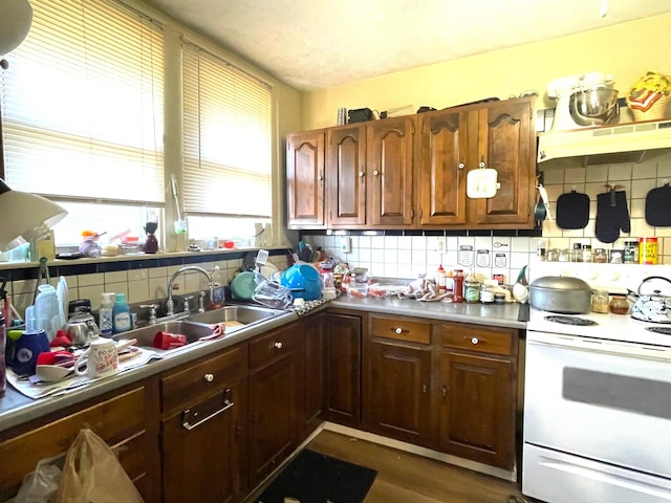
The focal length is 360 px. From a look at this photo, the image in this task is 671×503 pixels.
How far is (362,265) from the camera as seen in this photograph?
9.55 ft

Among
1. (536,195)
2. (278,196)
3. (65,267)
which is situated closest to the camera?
(65,267)

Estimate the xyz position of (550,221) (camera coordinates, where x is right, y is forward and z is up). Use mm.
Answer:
(1347, 2256, 187)

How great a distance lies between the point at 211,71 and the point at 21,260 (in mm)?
1510

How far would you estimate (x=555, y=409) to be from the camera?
1.72 m

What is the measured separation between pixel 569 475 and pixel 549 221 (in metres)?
1.38

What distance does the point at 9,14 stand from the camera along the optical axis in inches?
35.8

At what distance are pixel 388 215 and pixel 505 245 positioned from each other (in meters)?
0.81

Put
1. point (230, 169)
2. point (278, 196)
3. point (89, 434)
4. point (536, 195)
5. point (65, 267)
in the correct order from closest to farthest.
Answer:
1. point (89, 434)
2. point (65, 267)
3. point (536, 195)
4. point (230, 169)
5. point (278, 196)

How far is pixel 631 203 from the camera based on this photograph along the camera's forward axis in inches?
81.6

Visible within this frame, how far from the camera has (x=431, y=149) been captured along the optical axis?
229 centimetres

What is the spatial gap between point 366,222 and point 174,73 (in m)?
1.46

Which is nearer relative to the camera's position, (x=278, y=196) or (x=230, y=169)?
(x=230, y=169)

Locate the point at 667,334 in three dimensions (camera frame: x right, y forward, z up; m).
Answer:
(1.46, 1.59, -0.37)

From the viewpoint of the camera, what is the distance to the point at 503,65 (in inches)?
93.5

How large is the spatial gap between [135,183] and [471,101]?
7.13 feet

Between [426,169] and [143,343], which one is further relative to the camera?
[426,169]

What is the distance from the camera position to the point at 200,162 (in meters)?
2.23

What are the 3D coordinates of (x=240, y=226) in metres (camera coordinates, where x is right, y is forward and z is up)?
(-0.69, 2.63, 0.18)

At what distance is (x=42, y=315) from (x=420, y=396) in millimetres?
1868

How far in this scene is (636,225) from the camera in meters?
2.07

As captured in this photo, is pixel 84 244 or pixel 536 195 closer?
pixel 84 244

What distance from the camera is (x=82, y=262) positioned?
5.26 feet
